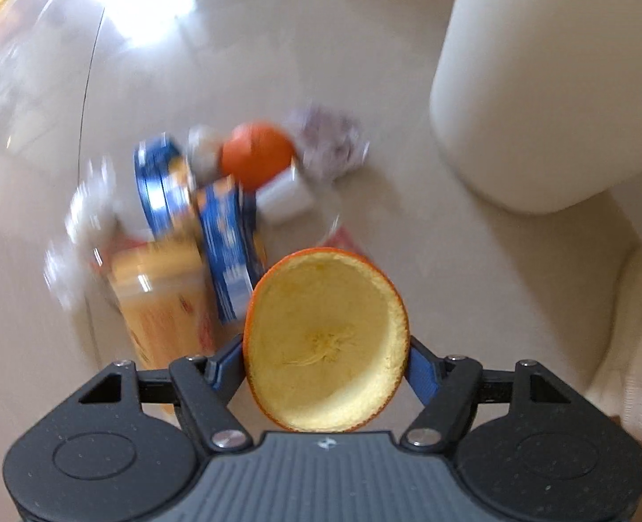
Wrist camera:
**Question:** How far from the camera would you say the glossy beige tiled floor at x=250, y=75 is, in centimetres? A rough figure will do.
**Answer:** about 35 centimetres

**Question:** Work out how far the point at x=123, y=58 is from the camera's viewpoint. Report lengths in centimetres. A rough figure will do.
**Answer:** about 37 centimetres

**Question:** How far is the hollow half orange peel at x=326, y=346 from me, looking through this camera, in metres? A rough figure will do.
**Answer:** about 0.13 metres

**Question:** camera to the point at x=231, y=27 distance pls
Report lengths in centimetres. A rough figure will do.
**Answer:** about 37 centimetres

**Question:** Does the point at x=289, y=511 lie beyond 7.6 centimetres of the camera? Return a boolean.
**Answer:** false

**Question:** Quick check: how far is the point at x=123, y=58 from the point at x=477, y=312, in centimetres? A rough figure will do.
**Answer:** about 59 centimetres

